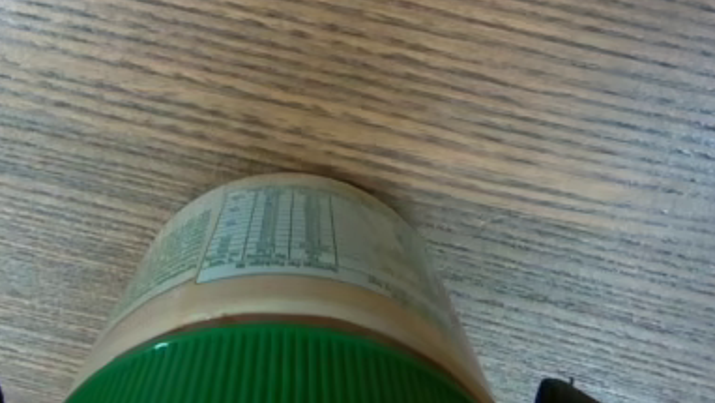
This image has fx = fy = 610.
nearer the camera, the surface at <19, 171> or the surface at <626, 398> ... the surface at <19, 171>
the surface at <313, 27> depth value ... 0.12 m
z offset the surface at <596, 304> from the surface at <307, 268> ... 0.06 m
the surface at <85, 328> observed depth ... 0.14 m
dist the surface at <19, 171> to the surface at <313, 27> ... 0.07 m
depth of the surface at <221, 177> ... 0.13 m
